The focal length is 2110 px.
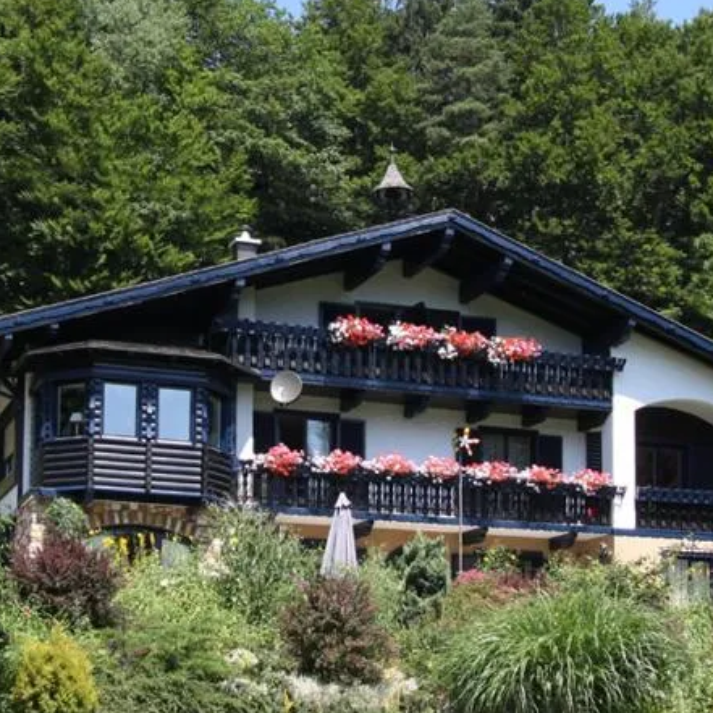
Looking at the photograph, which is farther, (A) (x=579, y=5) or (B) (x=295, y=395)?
(A) (x=579, y=5)

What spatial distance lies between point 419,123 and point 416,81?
3.13 meters

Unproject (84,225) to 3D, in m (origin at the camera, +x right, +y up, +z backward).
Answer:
(-7.47, 3.60, -58.14)

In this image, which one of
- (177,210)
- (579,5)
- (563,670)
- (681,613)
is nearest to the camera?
(563,670)

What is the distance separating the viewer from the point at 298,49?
69.6 meters

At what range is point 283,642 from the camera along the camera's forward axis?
23.8m

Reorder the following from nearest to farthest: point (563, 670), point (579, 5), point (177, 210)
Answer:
point (563, 670)
point (177, 210)
point (579, 5)

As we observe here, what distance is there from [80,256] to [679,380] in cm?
2398

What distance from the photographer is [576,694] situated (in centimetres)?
2082

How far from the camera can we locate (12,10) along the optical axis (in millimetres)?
64001

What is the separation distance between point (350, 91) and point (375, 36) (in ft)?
12.6

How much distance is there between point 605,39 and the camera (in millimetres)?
69121

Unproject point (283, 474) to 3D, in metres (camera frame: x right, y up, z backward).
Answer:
(-1.21, -1.97, -35.28)

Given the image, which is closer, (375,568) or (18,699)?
(18,699)

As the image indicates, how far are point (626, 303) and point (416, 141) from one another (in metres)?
31.7

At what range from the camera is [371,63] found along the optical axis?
71.1 meters

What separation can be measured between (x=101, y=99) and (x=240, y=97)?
708 cm

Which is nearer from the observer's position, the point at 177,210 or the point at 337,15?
the point at 177,210

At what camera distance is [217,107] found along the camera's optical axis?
217 ft

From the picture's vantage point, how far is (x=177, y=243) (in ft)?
202

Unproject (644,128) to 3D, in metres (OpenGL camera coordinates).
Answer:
(9.16, 7.26, -67.24)

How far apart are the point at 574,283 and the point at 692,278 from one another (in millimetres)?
24348

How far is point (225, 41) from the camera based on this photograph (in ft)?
234
